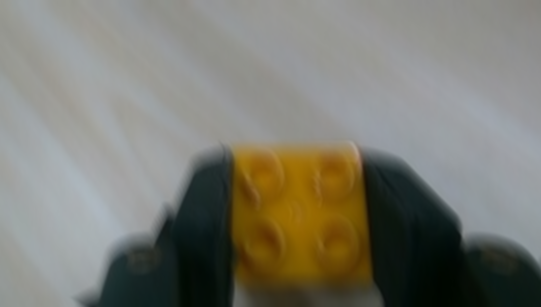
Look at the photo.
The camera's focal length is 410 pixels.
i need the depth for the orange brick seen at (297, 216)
0.092 m
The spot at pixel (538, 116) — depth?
0.123 m
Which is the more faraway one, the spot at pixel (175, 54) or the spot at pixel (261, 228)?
the spot at pixel (175, 54)
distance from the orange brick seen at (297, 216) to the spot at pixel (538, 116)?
0.083 m
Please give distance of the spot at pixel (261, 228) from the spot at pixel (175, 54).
0.078 m
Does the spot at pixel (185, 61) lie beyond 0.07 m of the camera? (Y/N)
Y
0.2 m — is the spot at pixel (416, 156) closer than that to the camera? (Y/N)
Y
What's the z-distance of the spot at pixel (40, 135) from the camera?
0.133 m
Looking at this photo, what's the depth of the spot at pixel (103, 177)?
0.126 m
